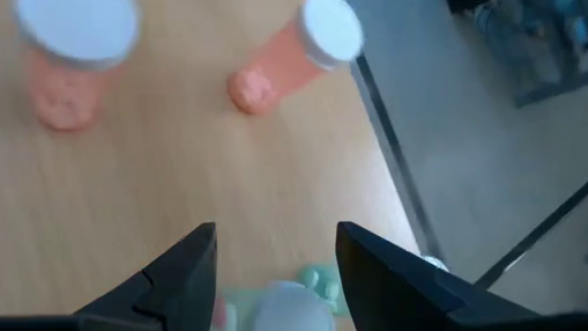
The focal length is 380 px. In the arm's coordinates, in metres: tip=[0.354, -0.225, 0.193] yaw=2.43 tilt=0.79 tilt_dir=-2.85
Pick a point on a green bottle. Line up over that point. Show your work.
Green bottle: at (282, 325)
Where the gripper would land: (208, 250)
Error right in the image: about -0.005 m, ignoring height (the point only appears right of the landing spot because of the viewpoint)
Error up in the image: about -0.024 m
Image right, in the arm's axes = (cos(yaw), sin(yaw)) = (cos(2.43), sin(2.43)) = (-0.757, 0.653)
Image up, in the arm's axes = (-sin(yaw), cos(yaw)) = (-0.653, -0.757)
Move = error right * image right + error up * image up = -0.005 * (-0.757, 0.653) + (-0.024) * (-0.653, -0.757) = (0.019, 0.015) m
New position = tip + move = (0.354, -0.225) + (0.019, 0.015) = (0.373, -0.210) m
Distance to move = sqrt(0.019^2 + 0.015^2) = 0.024 m
Lined up already (within 0.02 m)? 0.024 >= 0.02, so no
